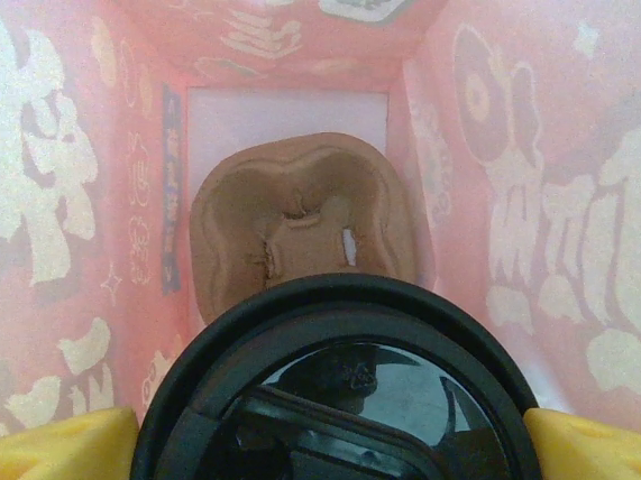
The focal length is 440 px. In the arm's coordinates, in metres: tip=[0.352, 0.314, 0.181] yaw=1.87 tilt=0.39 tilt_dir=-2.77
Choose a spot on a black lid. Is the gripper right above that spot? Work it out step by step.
Black lid: at (341, 426)
Spot straight below the gripper: (330, 430)
Error right in the image ≈ 0.002 m
Error up in the image ≈ 0.008 m
Image right, in the arm's axes = (cos(yaw), sin(yaw)) = (cos(1.87), sin(1.87)) = (-0.295, 0.956)
Image up, in the arm's axes = (-sin(yaw), cos(yaw)) = (-0.956, -0.295)
Move = error right * image right + error up * image up = 0.002 * (-0.295, 0.956) + 0.008 * (-0.956, -0.295) = (-0.008, 0.000) m
Goal = tip + move = (0.352, 0.314) + (-0.008, 0.000) = (0.344, 0.314) m
Length of the move = sqrt((-0.008)^2 + 0.000^2) = 0.008 m
Lined up (within 0.02 m)? 0.008 < 0.02, so yes
